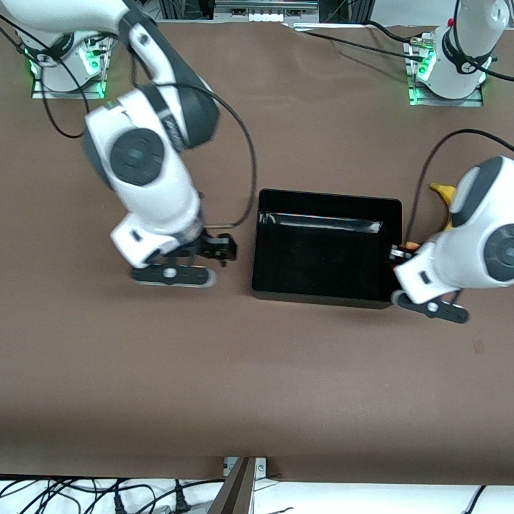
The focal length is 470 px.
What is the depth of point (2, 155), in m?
1.20
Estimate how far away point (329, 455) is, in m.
0.97
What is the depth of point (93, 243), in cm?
112.2
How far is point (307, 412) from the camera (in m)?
1.00
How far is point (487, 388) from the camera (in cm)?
101.6
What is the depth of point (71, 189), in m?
1.17
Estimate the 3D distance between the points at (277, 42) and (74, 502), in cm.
123.0
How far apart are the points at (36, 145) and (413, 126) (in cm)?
98.8
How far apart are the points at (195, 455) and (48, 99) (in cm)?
98.5
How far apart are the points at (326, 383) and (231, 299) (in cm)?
28.2
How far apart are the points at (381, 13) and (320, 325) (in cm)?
180.7
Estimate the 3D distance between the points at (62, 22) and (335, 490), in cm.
95.6
